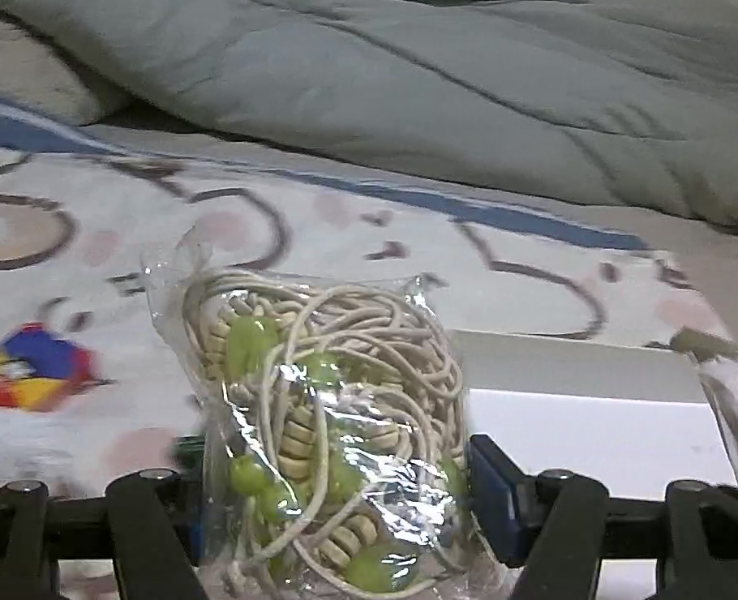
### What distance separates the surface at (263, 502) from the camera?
11.3 cm

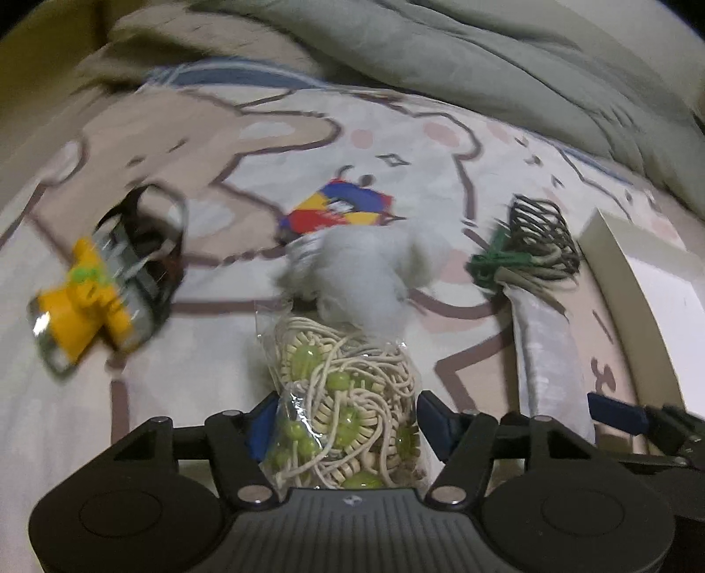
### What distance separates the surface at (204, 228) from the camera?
23.3 cm

